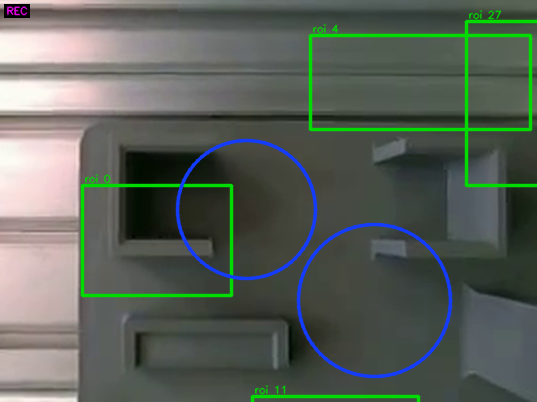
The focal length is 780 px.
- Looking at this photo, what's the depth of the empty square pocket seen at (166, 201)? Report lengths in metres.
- 0.283 metres.
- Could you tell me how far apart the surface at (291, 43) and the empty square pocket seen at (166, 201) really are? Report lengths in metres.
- 0.076 metres.
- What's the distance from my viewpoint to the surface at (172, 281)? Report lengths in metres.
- 0.282 metres.
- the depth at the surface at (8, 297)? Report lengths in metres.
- 0.282 metres.
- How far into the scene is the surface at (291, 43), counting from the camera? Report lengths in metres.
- 0.296 metres.
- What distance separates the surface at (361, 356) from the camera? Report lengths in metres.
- 0.291 metres.
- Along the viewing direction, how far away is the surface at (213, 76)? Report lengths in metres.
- 0.292 metres.
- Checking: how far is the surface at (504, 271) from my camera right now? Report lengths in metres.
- 0.298 metres.
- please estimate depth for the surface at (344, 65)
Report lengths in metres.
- 0.299 metres.
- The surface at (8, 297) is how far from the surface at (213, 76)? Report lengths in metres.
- 0.113 metres.
